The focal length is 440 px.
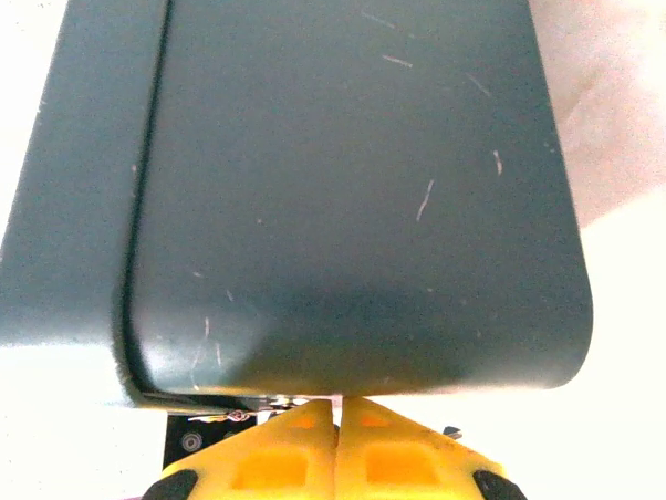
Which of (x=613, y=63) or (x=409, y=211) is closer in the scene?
(x=409, y=211)

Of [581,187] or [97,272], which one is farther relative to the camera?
[581,187]

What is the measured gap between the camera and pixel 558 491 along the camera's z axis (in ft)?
0.48

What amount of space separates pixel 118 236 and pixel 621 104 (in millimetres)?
93

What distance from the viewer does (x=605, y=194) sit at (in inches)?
3.69

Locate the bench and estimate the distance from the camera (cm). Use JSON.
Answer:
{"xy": [633, 120], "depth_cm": 8.3}

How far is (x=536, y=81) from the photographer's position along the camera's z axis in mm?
69

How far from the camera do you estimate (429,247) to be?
61 millimetres

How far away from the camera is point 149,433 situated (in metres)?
0.61

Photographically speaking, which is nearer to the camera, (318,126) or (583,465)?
(318,126)

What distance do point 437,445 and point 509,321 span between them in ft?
0.08

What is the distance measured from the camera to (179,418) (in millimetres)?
190

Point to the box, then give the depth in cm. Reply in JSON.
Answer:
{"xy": [356, 198], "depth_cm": 6.1}

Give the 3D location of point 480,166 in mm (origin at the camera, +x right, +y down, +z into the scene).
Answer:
(22, -12, 65)

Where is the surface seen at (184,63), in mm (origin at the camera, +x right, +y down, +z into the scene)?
(-22, -28, 66)

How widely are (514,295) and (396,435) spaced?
3.2cm

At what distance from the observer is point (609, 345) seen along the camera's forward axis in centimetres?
10.5

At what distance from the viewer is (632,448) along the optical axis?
107mm
